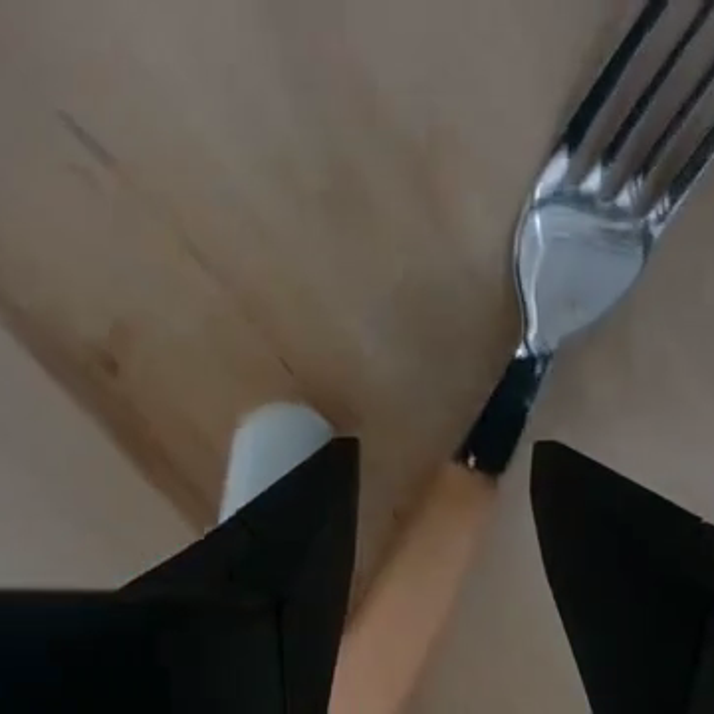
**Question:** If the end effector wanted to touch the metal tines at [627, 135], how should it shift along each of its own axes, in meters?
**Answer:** 0.027 meters right, 0.055 meters up, 0.015 meters forward

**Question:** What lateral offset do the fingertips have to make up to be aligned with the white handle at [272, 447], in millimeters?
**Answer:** 32 millimeters left

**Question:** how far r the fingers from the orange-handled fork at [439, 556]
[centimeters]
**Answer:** Approximately 2.0 centimeters

